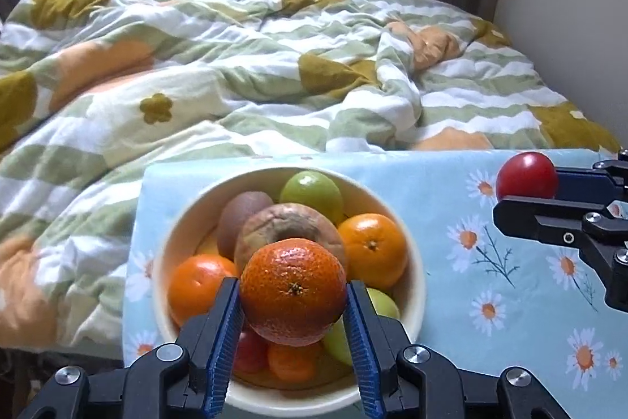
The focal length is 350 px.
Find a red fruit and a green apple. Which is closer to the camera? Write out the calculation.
Red fruit: at (530, 176), depth ≈ 13.0 cm
Green apple: at (310, 188), depth ≈ 26.0 cm
Comparison: 13.0 < 26.0
Closer: red fruit
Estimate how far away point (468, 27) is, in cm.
93.3
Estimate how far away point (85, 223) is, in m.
0.476
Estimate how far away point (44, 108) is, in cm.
58.1
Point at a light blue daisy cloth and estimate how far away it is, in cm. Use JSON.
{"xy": [515, 298], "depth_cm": 26.5}
